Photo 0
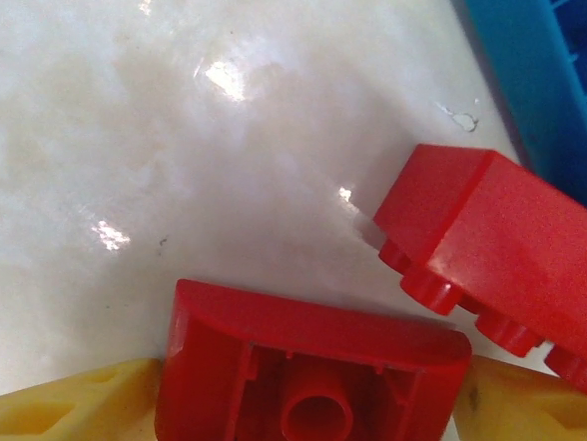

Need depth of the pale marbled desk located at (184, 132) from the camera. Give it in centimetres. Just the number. 8.0
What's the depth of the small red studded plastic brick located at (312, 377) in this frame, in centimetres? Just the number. 7.6
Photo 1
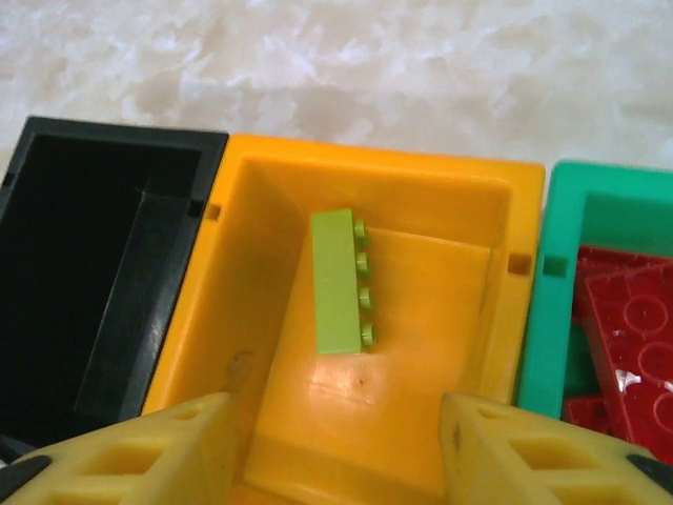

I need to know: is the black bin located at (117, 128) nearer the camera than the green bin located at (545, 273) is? No
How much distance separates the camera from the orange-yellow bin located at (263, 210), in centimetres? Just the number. 18.6
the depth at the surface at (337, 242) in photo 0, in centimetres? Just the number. 8.6
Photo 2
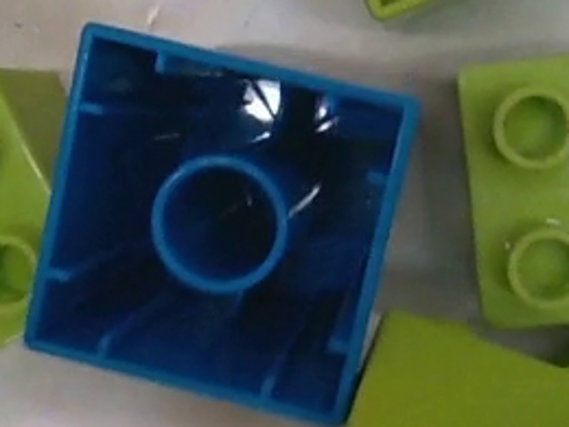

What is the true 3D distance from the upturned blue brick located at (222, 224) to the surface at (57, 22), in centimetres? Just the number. 4.7
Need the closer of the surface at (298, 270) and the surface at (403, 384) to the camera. surface at (403, 384)
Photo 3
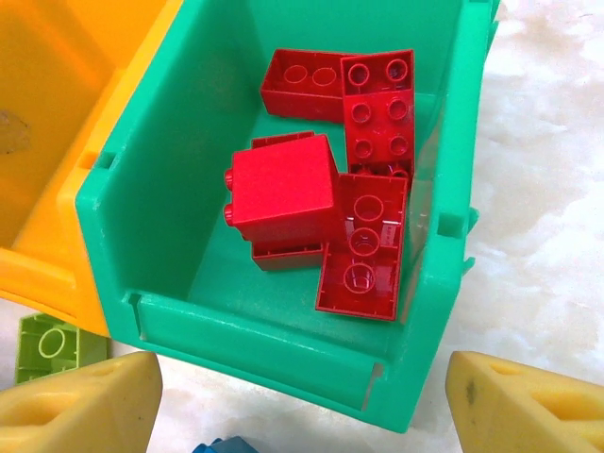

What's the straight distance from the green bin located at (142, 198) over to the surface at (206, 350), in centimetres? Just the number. 6.2
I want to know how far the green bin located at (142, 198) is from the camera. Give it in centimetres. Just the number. 13.9
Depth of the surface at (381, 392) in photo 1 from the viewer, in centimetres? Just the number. 20.2
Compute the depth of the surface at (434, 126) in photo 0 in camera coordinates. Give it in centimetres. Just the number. 8.2
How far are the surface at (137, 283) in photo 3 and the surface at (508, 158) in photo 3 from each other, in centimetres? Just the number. 18.4
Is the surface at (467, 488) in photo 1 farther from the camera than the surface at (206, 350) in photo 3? No
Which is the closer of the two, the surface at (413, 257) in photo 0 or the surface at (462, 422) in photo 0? surface at (413, 257) in photo 0
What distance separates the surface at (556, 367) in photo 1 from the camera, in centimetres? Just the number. 11.6
